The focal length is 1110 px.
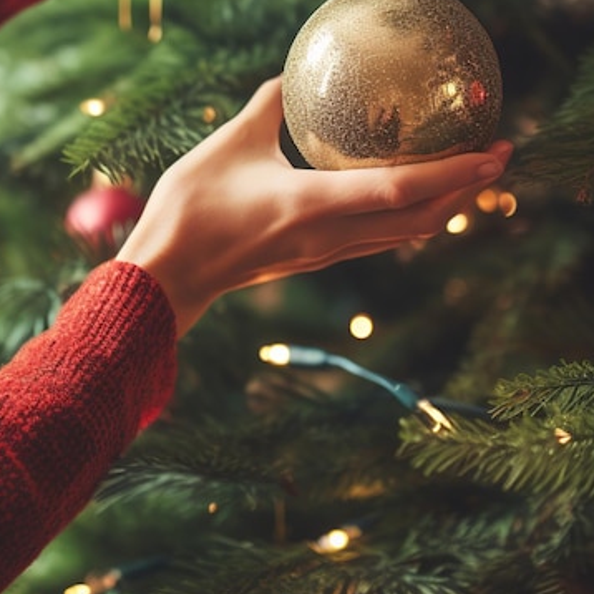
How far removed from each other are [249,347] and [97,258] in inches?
5.4

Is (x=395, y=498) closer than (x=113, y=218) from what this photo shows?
Yes

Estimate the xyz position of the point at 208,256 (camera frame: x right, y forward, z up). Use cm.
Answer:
(-5, 57, 2)

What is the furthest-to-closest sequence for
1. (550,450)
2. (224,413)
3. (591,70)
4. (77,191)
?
(77,191), (224,413), (591,70), (550,450)

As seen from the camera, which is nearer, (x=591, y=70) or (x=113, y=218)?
(x=591, y=70)

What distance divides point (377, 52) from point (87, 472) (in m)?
0.25

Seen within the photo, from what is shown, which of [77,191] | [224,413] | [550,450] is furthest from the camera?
[77,191]

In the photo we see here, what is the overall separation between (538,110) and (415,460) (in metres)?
0.34

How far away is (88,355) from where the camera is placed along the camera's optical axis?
0.55m

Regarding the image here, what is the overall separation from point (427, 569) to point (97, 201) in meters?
0.38

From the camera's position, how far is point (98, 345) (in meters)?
0.55

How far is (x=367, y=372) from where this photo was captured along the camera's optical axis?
2.01 feet

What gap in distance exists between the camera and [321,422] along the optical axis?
2.27ft

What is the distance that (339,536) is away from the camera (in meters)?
0.63

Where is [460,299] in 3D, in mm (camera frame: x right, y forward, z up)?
(125, 841, -2)

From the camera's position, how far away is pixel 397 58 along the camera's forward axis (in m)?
0.47

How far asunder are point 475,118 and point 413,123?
0.10ft

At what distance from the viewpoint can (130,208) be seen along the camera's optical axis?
32.4 inches

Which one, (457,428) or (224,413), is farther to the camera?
(224,413)

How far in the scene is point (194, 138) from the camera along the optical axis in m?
0.62

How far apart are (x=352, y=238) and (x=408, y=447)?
0.37 ft

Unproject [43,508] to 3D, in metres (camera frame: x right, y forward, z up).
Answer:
(-0.12, 0.54, -0.10)

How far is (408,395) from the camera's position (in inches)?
23.1
